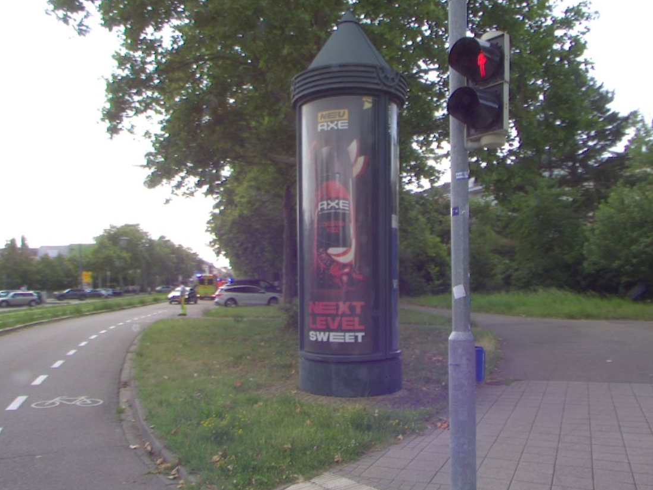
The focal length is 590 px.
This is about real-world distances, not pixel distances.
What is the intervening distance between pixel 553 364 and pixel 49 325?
17.7 meters

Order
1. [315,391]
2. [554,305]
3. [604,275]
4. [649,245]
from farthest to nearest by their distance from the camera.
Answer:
[604,275]
[649,245]
[554,305]
[315,391]

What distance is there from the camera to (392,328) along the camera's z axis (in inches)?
325

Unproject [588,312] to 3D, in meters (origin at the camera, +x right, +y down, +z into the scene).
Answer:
(10.25, 2.54, 23.00)

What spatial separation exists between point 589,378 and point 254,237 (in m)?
33.9

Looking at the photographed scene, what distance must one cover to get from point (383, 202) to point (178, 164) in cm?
1156

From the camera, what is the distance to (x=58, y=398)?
7.96 metres

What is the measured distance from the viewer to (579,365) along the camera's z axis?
1144 cm

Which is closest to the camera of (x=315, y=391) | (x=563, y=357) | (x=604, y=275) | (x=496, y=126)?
(x=496, y=126)

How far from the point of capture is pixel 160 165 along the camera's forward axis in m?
19.6

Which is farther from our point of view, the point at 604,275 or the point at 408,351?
the point at 604,275

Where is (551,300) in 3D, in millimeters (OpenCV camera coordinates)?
(10444, 2503, 27294)

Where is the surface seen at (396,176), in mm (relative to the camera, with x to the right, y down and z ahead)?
(991, -934, 8483)

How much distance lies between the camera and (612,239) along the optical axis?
2863cm

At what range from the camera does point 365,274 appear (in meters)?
8.05

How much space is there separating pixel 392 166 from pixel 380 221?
802 mm

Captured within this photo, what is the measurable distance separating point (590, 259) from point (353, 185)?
24511 mm

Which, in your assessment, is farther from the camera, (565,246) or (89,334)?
(565,246)

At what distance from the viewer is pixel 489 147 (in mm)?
3497

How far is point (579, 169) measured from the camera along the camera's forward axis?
133 feet

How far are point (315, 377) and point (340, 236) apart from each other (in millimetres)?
1922

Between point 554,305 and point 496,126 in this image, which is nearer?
point 496,126

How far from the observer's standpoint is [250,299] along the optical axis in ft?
121
